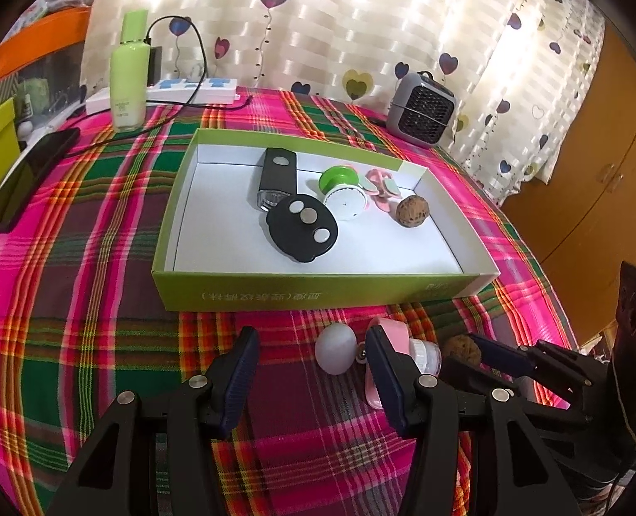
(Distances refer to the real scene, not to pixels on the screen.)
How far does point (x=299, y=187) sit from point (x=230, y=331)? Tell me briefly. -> Best guess: 5.4 inches.
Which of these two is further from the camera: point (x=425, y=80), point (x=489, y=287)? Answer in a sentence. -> Point (x=425, y=80) is further away.
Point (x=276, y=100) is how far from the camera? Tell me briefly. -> 14.6 inches from the camera.
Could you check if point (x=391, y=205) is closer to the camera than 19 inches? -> Yep
